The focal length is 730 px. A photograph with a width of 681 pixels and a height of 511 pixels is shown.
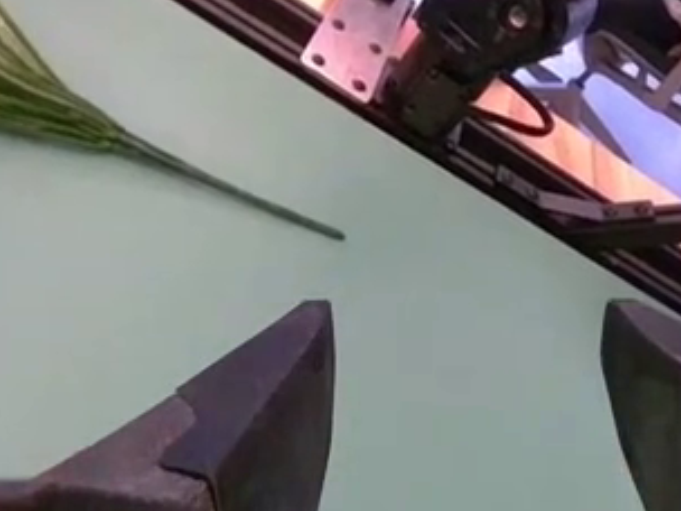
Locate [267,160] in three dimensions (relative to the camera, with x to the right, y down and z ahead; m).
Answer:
(-0.038, -0.052, 0.395)

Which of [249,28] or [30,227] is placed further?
[249,28]

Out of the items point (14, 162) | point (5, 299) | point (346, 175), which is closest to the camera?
point (5, 299)

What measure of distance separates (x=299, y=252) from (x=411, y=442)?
4.25 inches

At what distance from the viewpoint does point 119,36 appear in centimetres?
38.9

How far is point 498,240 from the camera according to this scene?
0.451 m

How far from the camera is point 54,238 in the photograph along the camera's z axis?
1.015 ft

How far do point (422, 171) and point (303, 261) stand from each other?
0.122 meters

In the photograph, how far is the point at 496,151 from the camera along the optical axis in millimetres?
506

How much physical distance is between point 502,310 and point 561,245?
91 mm

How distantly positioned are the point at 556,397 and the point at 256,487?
358 mm

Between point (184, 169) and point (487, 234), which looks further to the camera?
point (487, 234)

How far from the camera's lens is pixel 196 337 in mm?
315

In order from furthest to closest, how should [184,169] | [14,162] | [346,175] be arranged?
[346,175] → [184,169] → [14,162]

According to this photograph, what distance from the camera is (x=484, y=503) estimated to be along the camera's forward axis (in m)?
0.337

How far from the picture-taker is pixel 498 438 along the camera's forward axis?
363 mm

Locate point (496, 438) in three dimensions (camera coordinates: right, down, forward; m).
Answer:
(0.078, 0.091, 0.362)

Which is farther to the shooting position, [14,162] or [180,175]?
[180,175]

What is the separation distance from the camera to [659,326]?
9.2cm

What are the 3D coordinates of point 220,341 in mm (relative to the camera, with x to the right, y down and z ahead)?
(-50, 36, 319)

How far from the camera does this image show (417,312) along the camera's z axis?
0.387 m

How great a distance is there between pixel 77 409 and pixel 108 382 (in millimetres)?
16

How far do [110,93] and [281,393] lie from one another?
32.3 centimetres
